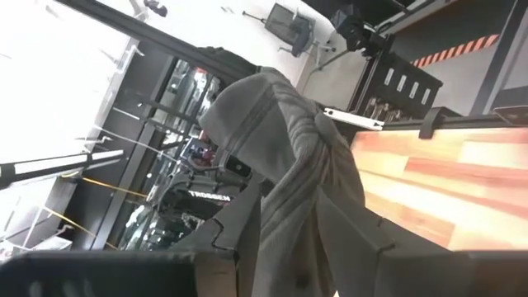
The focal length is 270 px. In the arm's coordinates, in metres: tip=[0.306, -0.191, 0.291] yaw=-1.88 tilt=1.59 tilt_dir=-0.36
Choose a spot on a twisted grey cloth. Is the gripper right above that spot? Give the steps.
Twisted grey cloth: pixel (262, 123)
Spot straight below the gripper: right of the image
Offset right in the image ≈ 0.006 m, ignoring height (the point only appears left of the landing spot because of the viewpoint)
Offset up in the image ≈ 0.097 m
Image right, in the arm's axes = (cos(yaw), sin(yaw)) = (cos(-1.88), sin(-1.88)) = (-0.304, -0.953)
Image up, in the arm's axes = (-sin(yaw), cos(yaw)) = (0.953, -0.304)
Move = offset right × image right + offset up × image up = 0.006 × (-0.304, -0.953) + 0.097 × (0.953, -0.304) = (0.091, -0.035) m
Goal = tip + move = (0.306, -0.191) + (0.091, -0.035) = (0.397, -0.226) m
Length of the move = √(0.091² + (-0.035)²) = 0.097 m
Lined up (within 0.02 m)? 0.097 ≥ 0.02, so no
